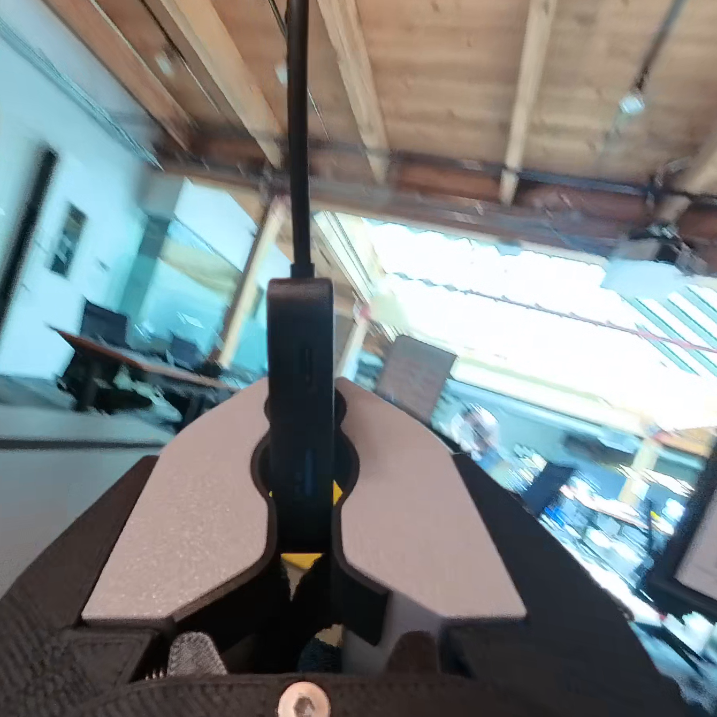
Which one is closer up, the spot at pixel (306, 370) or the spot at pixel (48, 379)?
the spot at pixel (306, 370)
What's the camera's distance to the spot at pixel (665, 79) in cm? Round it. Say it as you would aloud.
three hundred sixteen centimetres
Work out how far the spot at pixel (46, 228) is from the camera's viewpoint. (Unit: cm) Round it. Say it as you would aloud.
four hundred thirty-nine centimetres
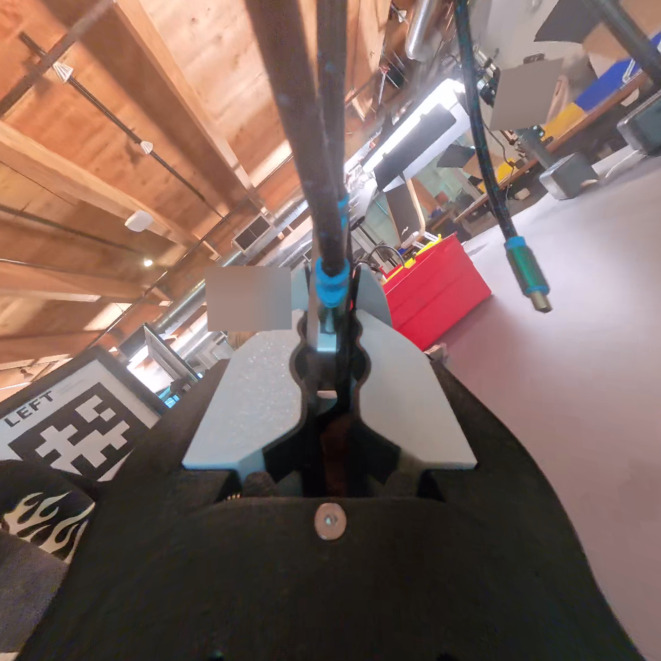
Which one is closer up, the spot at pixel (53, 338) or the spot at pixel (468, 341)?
the spot at pixel (468, 341)
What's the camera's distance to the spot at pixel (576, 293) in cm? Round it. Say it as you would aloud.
twenty-five centimetres
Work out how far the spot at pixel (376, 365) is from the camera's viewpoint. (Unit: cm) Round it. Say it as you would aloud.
nine centimetres
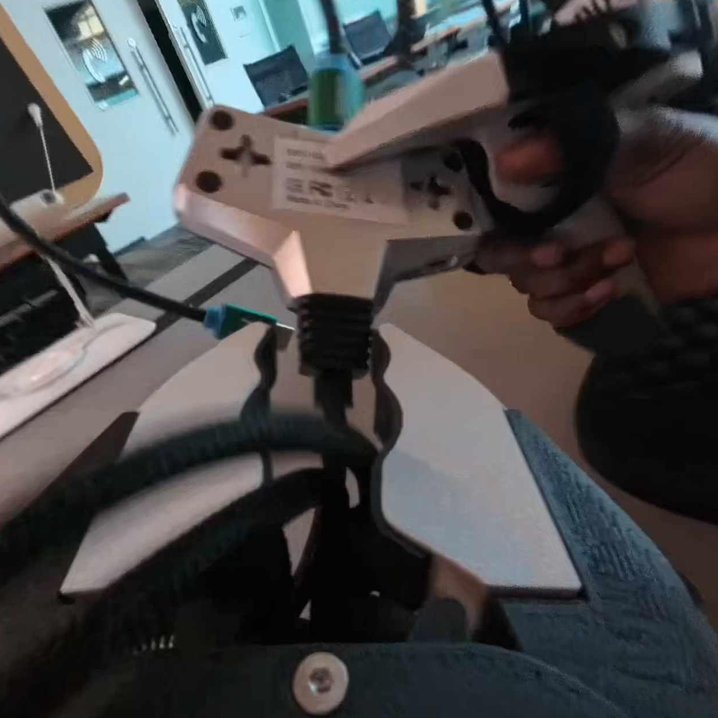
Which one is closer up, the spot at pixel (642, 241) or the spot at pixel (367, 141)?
the spot at pixel (367, 141)
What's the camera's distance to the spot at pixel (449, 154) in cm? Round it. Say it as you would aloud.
sixteen centimetres
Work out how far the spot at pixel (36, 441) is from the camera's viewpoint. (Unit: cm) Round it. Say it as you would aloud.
thirty-eight centimetres
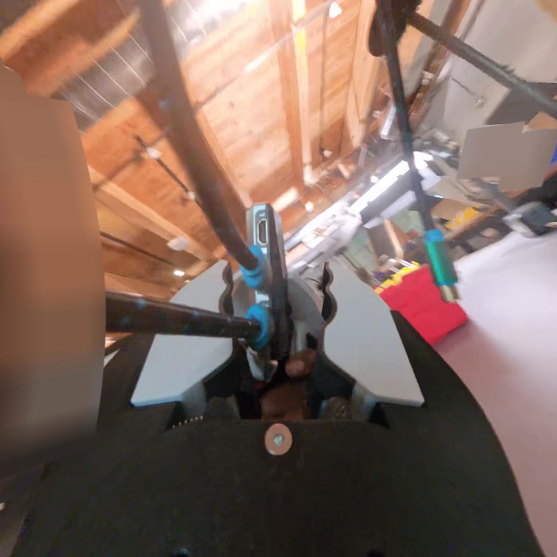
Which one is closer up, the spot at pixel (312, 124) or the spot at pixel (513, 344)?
the spot at pixel (513, 344)
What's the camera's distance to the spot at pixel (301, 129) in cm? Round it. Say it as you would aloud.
three hundred thirty-five centimetres
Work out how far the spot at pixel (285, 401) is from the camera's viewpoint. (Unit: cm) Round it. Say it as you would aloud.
seventeen centimetres
